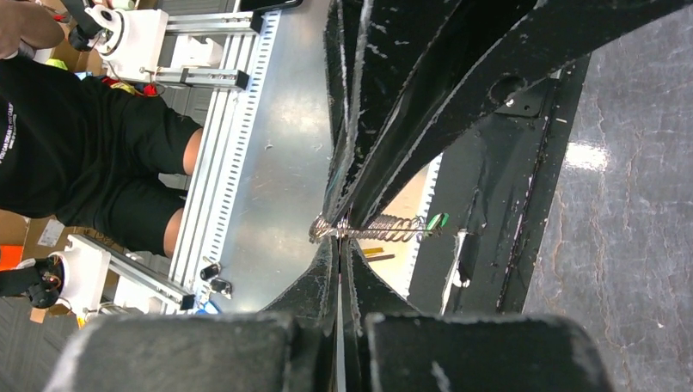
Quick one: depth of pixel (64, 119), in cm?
Depth: 86.6 cm.

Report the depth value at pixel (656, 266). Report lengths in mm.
Close to 384 mm.

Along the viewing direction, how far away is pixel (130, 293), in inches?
It's roughly 31.2 in from the lens.

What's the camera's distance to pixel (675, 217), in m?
It's about 0.381 m away.

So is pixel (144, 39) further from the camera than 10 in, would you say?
yes

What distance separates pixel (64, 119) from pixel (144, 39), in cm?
The distance is about 29.7 cm.

